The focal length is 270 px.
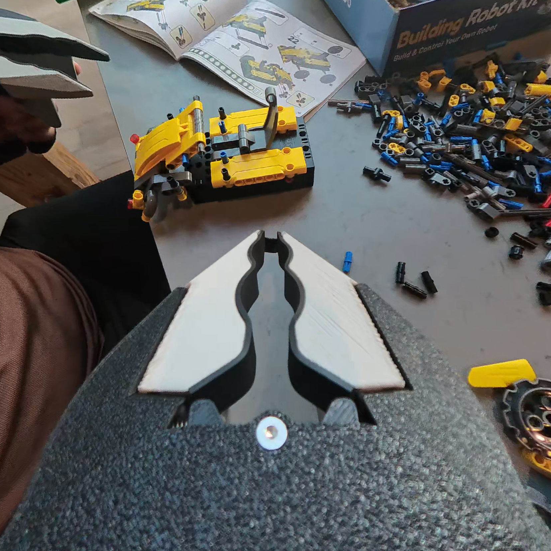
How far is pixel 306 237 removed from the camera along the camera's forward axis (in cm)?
21.4

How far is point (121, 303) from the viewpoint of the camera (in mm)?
337

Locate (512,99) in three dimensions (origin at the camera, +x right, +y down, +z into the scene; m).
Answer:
(0.217, -0.162, 0.238)

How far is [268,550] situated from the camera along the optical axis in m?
0.04

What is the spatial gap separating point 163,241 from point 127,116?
16.5 centimetres

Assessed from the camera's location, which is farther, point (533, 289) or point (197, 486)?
point (533, 289)

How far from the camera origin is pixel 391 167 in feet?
0.75

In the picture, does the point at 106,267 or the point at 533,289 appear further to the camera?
the point at 106,267

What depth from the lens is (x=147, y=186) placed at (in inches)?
8.21

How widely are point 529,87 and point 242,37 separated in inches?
11.43

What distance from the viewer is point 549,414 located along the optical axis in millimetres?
153

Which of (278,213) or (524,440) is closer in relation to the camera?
(524,440)

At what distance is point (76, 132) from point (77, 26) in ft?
3.12

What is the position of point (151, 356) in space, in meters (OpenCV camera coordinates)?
(-0.033, 0.021, 0.072)

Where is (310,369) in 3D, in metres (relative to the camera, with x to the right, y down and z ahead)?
(0.009, 0.024, 0.070)

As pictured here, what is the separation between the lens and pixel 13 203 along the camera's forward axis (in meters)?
1.11

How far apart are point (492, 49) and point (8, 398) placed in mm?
534

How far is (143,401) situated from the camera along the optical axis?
62mm

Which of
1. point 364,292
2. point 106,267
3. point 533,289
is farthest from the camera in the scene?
point 106,267

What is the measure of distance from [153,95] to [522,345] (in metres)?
0.40

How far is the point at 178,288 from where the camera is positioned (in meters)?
0.10

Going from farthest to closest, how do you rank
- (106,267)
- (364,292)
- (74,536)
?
(106,267) > (364,292) > (74,536)

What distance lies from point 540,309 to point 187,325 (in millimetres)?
228
